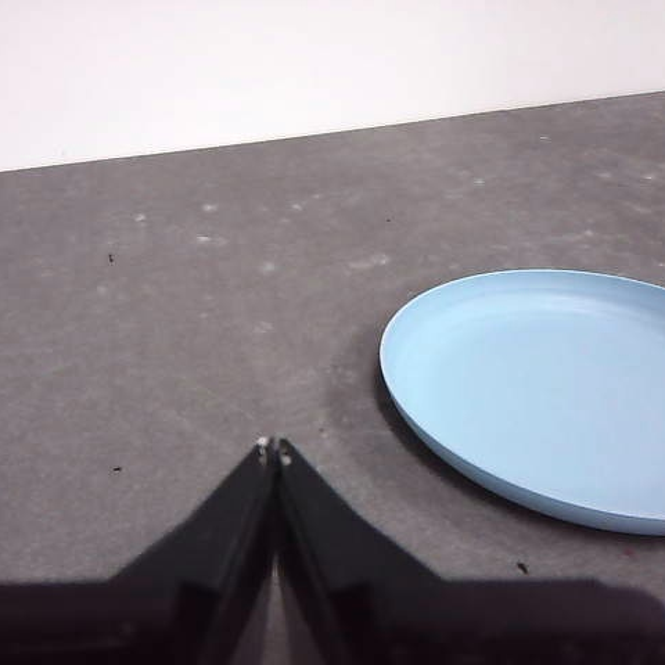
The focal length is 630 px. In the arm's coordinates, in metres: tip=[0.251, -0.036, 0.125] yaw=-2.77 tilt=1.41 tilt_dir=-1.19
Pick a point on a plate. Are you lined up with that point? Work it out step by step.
Plate: pixel (554, 384)
Going straight down, the gripper lands: below the image
Error right in the image ≈ 0.144 m
Error up in the image ≈ 0.176 m
Image right, in the arm's axes = (cos(yaw), sin(yaw)) = (cos(-2.77), sin(-2.77)) = (-0.932, -0.363)
Image up, in the arm's axes = (-sin(yaw), cos(yaw)) = (0.363, -0.932)
Move = error right · image right + error up · image up = 0.144 · (-0.932, -0.363) + 0.176 · (0.363, -0.932) = (-0.070, -0.216) m
Target = tip + move = (0.251, -0.036) + (-0.070, -0.216) = (0.181, -0.252) m
Distance to move = √((-0.070)² + (-0.216)²) = 0.227 m
Lined up (within 0.02 m)? 0.227 ≥ 0.02, so no
